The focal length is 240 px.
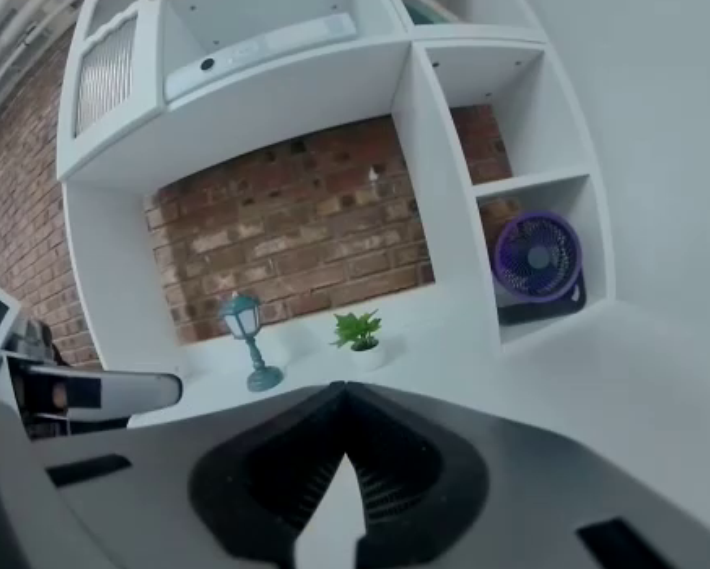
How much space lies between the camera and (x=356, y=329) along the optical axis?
438 millimetres

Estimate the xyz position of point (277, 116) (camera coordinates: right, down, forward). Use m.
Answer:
(-0.154, -0.335, 0.412)

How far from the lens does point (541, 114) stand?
0.359m

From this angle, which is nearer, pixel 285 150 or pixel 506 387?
pixel 506 387

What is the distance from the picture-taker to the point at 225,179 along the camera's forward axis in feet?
1.958

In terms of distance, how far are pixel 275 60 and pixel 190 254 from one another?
56.3cm

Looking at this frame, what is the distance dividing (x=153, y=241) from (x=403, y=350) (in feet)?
2.524

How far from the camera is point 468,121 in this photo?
0.598 meters

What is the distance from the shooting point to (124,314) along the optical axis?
0.424m

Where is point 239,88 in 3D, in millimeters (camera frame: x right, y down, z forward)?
(-181, -308, 296)

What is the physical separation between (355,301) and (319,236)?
0.201 metres

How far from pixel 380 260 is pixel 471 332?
30.9cm

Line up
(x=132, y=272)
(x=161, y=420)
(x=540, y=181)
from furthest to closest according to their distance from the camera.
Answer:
(x=132, y=272) → (x=161, y=420) → (x=540, y=181)

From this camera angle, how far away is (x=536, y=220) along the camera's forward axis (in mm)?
350

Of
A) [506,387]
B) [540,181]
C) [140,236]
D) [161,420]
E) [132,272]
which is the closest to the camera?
[506,387]

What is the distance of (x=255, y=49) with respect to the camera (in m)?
0.262

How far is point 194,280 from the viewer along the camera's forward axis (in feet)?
2.097

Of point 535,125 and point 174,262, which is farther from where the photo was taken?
point 174,262

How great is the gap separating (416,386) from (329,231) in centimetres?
43.8

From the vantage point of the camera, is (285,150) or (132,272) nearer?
(132,272)

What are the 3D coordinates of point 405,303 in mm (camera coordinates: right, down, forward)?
(118, 44, 572)

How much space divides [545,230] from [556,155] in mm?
184

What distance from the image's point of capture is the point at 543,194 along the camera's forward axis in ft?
1.451
